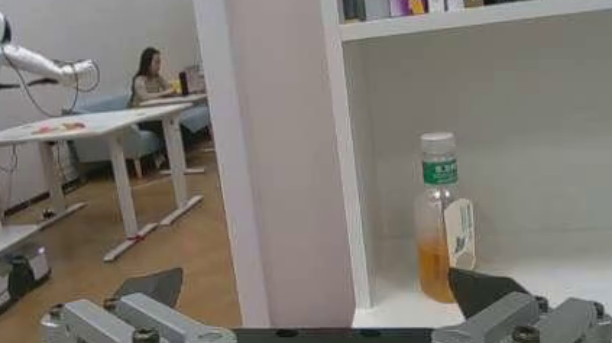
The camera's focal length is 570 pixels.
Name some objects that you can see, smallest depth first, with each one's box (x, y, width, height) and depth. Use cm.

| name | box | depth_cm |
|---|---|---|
| orange juice bottle | [415, 132, 44, 170] | 66.3 |
| blue sofa | [71, 93, 139, 81] | 523.4 |

